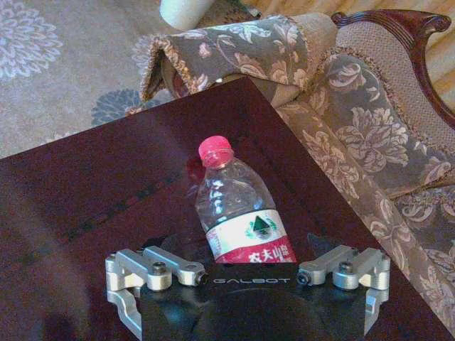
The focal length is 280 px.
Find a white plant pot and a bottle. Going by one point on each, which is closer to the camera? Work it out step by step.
White plant pot: pixel (182, 14), depth ~ 160.4 cm
Bottle: pixel (240, 220), depth ~ 22.1 cm
Compare the depths: 22.1 < 160.4
Closer: bottle
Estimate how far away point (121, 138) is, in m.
0.263
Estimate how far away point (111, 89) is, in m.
1.308
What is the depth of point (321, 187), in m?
0.363
